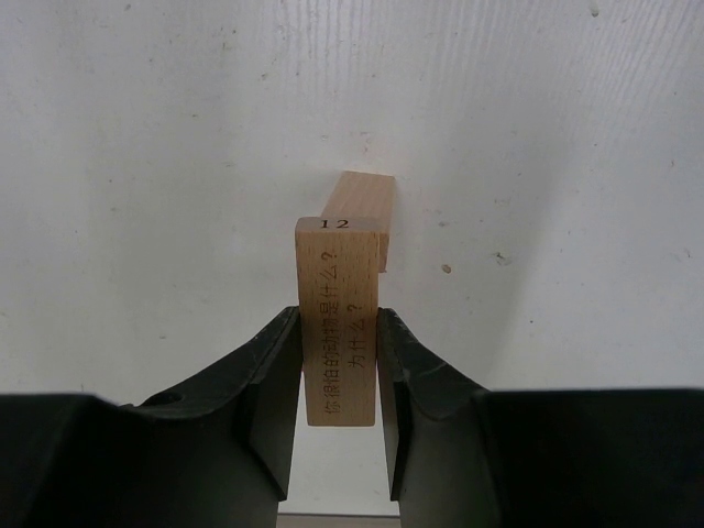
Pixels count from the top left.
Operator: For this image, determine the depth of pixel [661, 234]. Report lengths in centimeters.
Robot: approximately 20.3 centimeters
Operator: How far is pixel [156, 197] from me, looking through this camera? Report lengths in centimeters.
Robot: approximately 21.8 centimeters
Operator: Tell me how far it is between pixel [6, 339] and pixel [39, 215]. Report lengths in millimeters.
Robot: approximately 99 millimeters
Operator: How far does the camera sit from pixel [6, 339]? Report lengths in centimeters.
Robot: approximately 27.0 centimeters
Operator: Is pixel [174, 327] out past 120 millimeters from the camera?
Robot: yes
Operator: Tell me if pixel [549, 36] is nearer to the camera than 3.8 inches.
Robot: no
